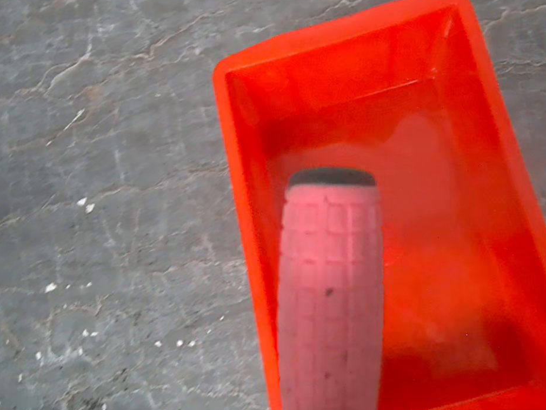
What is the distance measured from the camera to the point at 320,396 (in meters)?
0.07

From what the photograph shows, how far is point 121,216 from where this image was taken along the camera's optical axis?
276 millimetres

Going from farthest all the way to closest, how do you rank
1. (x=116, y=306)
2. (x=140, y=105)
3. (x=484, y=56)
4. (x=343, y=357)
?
(x=140, y=105), (x=116, y=306), (x=484, y=56), (x=343, y=357)

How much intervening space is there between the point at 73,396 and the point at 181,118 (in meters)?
0.17

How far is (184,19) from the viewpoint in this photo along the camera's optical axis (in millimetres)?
302

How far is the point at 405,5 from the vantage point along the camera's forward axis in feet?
0.65

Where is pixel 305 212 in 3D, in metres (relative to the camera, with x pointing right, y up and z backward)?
(0.006, -0.001, -0.069)

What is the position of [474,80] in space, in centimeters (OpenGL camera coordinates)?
(9.9, 5.7, -18.4)

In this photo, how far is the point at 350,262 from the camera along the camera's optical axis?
6.7cm

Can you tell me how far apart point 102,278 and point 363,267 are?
0.781 ft

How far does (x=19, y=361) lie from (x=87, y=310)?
0.05 m

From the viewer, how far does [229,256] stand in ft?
0.83

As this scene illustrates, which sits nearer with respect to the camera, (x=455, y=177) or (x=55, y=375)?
(x=455, y=177)

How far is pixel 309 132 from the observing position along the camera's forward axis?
9.96 inches

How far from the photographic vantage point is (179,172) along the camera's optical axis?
10.78 inches

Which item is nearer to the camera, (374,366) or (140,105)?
(374,366)

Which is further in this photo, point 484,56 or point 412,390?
point 412,390

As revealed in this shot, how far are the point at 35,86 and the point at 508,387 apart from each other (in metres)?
0.36

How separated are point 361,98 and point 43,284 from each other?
23.1 centimetres

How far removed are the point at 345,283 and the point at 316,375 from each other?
0.01 metres

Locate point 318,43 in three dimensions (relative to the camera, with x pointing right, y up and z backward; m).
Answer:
(0.024, 0.076, -0.203)

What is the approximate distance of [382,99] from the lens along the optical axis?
0.25 m

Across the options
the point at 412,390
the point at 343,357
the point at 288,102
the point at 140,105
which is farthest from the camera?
the point at 140,105
